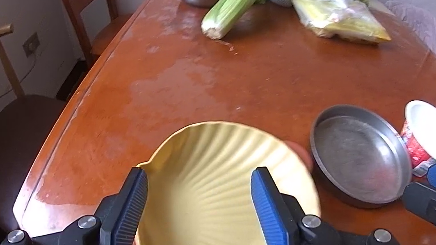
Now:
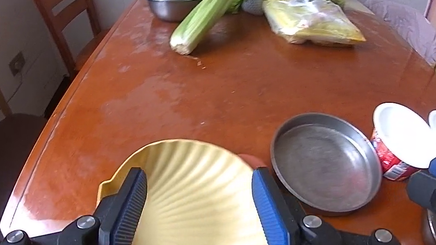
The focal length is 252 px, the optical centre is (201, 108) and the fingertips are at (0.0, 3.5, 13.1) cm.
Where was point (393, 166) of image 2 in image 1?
[422, 162]
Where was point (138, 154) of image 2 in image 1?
[177, 135]
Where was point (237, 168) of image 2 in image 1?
[282, 154]
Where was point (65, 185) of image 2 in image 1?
[91, 167]
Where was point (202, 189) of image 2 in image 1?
[245, 174]
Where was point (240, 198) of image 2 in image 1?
[284, 185]
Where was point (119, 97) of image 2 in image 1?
[149, 77]
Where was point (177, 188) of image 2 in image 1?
[219, 172]
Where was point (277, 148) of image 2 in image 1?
[315, 137]
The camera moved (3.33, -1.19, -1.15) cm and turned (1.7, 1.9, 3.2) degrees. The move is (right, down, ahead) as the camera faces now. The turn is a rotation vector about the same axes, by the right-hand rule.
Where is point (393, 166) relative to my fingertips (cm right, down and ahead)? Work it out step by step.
Same point in image 1: (422, 162)
Lens distortion: too large to triangulate
Estimated depth ≈ 22.3 cm
Right of the camera ≈ 22.2 cm
Down from the camera ≈ 6.7 cm
From the fingertips = (right, down, depth) − fingertips = (22.2, 6.7, 22.3) − (0.0, 3.5, 13.1) = (22.2, 3.2, 9.2) cm
Would the fingertips close on that exact spot? no
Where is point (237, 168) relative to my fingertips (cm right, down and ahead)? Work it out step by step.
Same point in image 1: (282, 154)
Lens distortion: too large to triangulate
Estimated depth ≈ 22.3 cm
Right of the camera ≈ 3.3 cm
Down from the camera ≈ 5.5 cm
From the fingertips = (right, down, depth) − fingertips = (3.3, 5.5, 22.3) − (0.0, 3.5, 13.1) = (3.3, 2.0, 9.2) cm
Would the fingertips close on that exact spot? no
